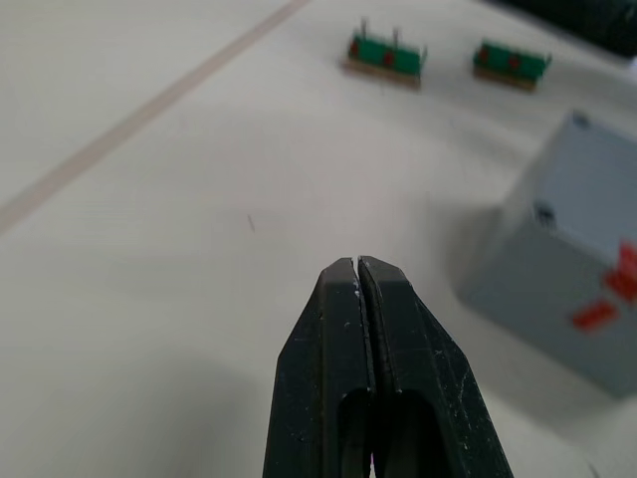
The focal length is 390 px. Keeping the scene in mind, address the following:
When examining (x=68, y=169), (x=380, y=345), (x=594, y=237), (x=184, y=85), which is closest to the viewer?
(x=380, y=345)

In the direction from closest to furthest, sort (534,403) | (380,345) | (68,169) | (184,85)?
(380,345) < (534,403) < (68,169) < (184,85)

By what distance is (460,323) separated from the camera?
15.8cm

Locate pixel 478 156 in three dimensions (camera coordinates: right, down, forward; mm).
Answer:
(90, -46, 221)

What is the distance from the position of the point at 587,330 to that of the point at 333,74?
200mm

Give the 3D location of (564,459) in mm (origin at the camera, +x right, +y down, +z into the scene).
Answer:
(84, 76, 133)

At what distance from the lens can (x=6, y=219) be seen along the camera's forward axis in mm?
162

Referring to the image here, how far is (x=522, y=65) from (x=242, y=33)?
0.635 ft

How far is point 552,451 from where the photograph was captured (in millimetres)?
134

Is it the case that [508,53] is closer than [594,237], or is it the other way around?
[594,237]

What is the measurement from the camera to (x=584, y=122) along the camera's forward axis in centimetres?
15.8

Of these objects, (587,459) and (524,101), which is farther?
(524,101)

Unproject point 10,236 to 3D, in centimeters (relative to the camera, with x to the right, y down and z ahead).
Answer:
(-12.6, 0.0, 15.8)

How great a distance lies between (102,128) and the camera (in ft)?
0.66

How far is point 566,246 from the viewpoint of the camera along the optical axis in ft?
0.39

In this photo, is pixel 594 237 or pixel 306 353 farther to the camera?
pixel 594 237

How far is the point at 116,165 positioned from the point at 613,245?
0.20 meters

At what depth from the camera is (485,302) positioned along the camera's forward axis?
0.510 feet

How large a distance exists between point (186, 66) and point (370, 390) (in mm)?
240

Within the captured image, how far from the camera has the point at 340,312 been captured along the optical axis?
70 mm

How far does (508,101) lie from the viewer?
10.33 inches

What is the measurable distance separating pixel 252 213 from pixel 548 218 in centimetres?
11.7

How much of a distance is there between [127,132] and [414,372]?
0.20 metres
